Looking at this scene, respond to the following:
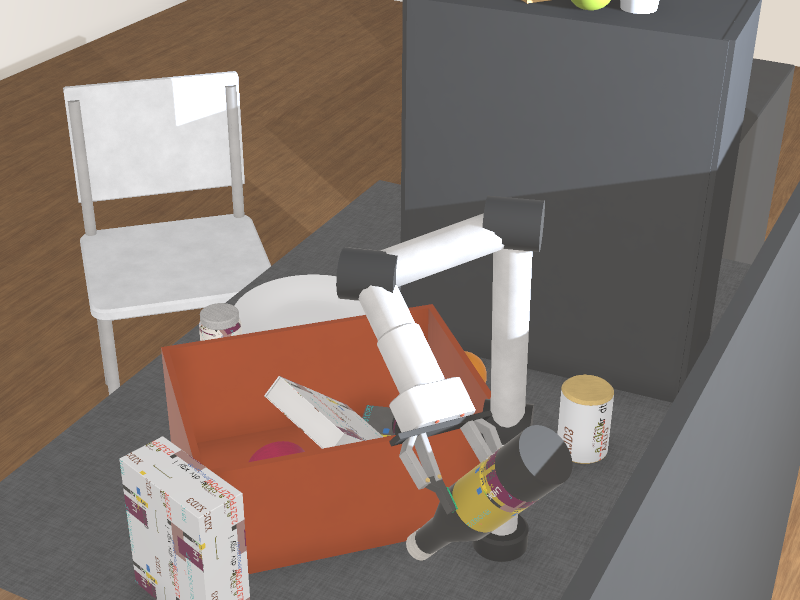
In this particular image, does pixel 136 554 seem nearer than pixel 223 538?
No

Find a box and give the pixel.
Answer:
[183, 526]

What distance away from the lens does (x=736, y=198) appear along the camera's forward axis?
10.935 ft

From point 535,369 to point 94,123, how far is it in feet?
4.99

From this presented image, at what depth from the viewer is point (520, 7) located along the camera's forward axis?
5.773ft

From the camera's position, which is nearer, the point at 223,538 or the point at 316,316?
the point at 223,538

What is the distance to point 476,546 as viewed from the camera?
5.361 feet

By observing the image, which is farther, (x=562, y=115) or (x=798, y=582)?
(x=798, y=582)

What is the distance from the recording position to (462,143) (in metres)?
1.87

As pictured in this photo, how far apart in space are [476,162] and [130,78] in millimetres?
3860

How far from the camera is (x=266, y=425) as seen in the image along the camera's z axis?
1.86 m

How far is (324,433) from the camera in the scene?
160.9 cm

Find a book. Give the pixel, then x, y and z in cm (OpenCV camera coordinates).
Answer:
(319,415), at (-10.4, 14.9, 162.0)

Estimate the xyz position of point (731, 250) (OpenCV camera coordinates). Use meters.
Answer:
(0.912, -0.136, 3.459)

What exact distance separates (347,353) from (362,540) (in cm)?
31.3

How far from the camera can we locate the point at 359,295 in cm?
130.8

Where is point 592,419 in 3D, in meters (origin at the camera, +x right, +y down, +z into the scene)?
(0.270, 0.167, 1.761)

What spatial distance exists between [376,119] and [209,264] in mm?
2130

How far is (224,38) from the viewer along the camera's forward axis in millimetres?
5902
